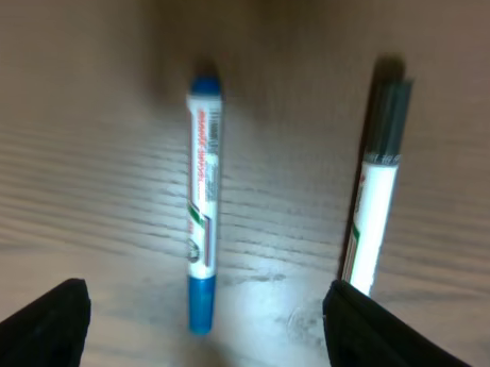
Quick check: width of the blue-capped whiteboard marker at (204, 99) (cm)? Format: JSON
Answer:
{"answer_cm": 1.4}
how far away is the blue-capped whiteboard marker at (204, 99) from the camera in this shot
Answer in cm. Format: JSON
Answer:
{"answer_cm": 14.9}
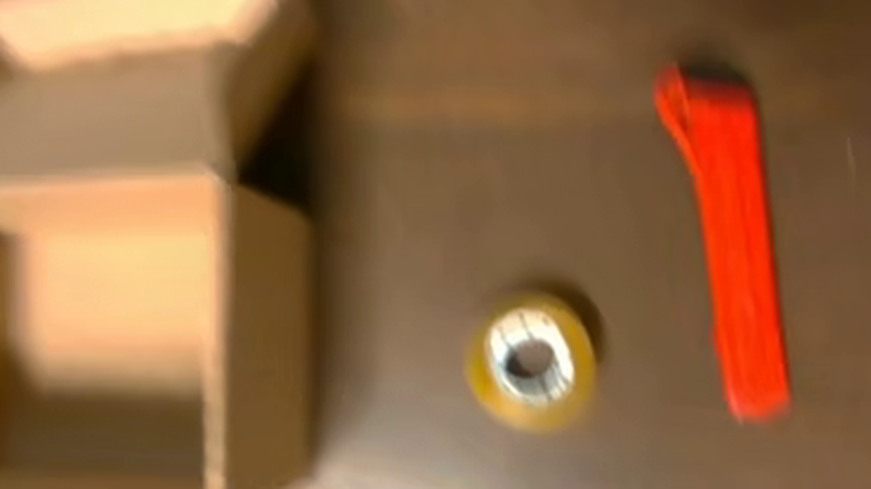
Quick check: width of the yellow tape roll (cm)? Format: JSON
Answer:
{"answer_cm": 5.4}
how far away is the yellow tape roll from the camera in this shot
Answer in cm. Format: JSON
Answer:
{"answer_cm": 35.1}
